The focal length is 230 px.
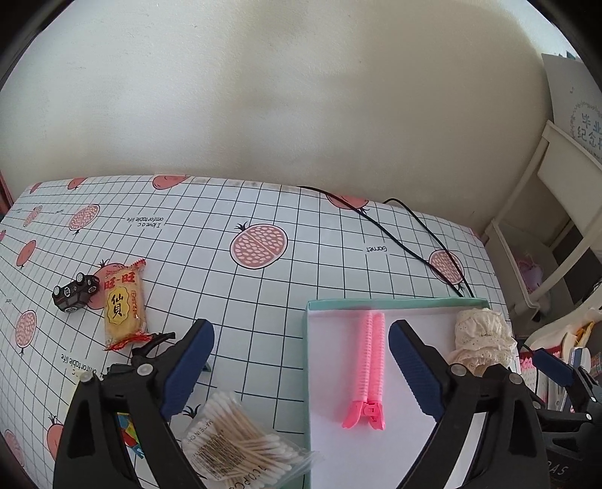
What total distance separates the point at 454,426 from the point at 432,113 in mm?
404

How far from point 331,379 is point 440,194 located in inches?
15.71

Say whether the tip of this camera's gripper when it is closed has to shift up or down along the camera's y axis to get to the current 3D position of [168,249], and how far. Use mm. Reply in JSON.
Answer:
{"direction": "up", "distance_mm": 46}

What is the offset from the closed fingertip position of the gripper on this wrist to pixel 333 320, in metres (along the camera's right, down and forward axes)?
(0.031, 0.023, 0.082)

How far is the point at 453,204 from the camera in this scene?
0.396 m

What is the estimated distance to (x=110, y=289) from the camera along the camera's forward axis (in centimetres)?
17.6

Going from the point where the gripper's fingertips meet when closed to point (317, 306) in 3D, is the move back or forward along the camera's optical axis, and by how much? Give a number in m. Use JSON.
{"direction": "forward", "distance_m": 0.069}

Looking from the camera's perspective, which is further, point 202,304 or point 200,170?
point 200,170

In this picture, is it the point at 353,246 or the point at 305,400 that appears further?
the point at 353,246

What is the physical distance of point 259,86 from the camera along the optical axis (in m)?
0.281

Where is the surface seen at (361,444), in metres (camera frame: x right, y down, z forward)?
(0.051, 0.157, 0.144)

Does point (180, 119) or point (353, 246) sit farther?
point (180, 119)

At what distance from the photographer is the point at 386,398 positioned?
0.562 feet

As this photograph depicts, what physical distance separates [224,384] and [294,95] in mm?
382

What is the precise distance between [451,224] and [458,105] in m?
0.214

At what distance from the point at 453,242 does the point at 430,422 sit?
27.8 centimetres

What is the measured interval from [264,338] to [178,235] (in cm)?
16.9

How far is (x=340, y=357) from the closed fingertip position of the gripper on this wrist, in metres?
0.091

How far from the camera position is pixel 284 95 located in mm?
293

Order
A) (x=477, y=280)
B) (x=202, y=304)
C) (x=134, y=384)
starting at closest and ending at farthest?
(x=134, y=384)
(x=202, y=304)
(x=477, y=280)

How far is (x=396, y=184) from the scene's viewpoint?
0.390 m

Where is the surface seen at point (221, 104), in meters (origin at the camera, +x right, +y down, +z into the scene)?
(-0.130, -0.256, 0.304)

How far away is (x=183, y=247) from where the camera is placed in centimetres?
25.2

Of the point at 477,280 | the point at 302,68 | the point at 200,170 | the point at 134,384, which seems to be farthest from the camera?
the point at 200,170

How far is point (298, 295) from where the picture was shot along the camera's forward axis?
234 millimetres

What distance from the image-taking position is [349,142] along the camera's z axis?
13.55 inches

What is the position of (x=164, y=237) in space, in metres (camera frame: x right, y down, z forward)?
(-0.172, -0.027, 0.257)
